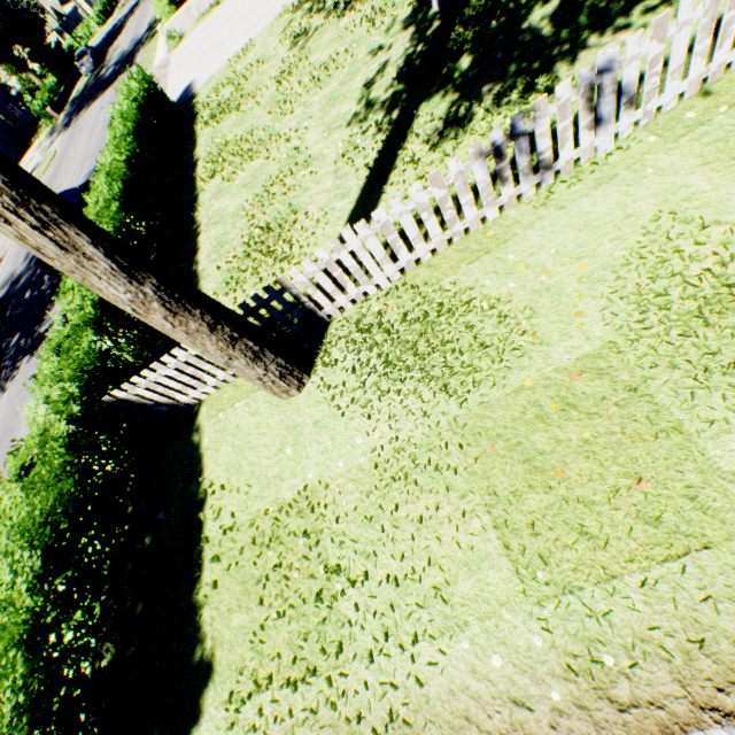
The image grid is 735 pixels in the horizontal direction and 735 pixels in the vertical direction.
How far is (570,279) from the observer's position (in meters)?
4.54

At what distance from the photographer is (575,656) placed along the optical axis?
3102 mm

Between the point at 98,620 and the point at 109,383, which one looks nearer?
the point at 98,620

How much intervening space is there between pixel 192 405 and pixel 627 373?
694cm

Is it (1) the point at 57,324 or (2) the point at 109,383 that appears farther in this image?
(1) the point at 57,324

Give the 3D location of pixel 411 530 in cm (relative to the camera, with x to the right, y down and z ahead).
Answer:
(51, 186, 420)

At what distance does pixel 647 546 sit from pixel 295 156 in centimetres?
1001

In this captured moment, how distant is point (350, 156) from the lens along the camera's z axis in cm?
807

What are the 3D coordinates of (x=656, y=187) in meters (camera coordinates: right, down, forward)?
(3.54, -2.20, 4.50)

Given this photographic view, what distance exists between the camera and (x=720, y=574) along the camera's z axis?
293cm

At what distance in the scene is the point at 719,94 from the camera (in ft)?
15.1

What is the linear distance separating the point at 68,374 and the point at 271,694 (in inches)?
226

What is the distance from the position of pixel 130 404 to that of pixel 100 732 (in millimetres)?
4330

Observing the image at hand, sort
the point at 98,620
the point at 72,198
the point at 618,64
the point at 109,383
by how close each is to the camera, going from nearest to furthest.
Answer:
1. the point at 618,64
2. the point at 98,620
3. the point at 109,383
4. the point at 72,198

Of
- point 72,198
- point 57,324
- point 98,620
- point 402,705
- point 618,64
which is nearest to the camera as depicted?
point 402,705

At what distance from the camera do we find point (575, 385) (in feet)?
13.2

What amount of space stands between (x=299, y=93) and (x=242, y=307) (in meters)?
8.99

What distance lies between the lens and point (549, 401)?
4070 millimetres

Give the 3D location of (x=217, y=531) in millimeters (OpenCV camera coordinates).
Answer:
(-2243, 2449, 5500)

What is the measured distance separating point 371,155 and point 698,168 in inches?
217

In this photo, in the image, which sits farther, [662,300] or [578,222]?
[578,222]

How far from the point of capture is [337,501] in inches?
189

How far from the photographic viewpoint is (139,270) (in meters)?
3.76
